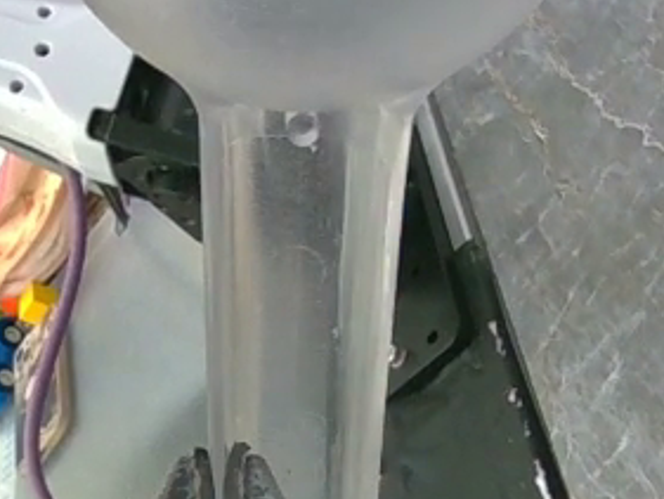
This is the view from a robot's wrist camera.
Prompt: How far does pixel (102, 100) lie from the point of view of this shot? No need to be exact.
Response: Roughly 41 cm from the viewpoint.

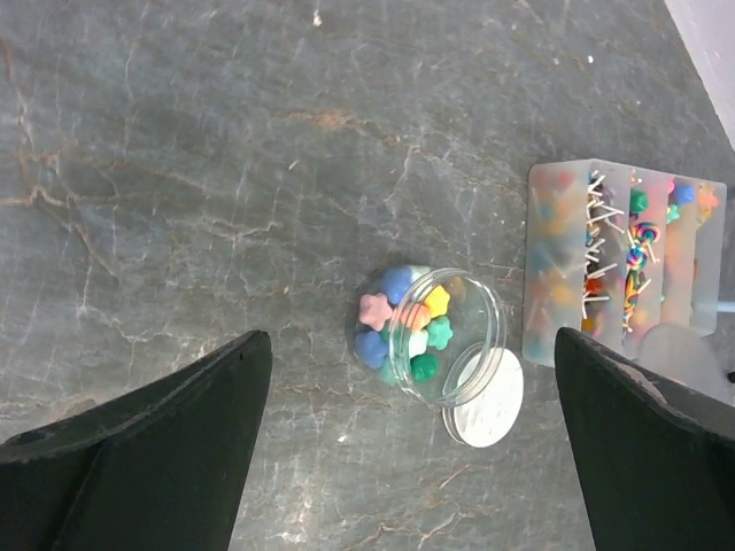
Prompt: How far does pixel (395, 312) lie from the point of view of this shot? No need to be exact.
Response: Roughly 31 cm from the viewpoint.

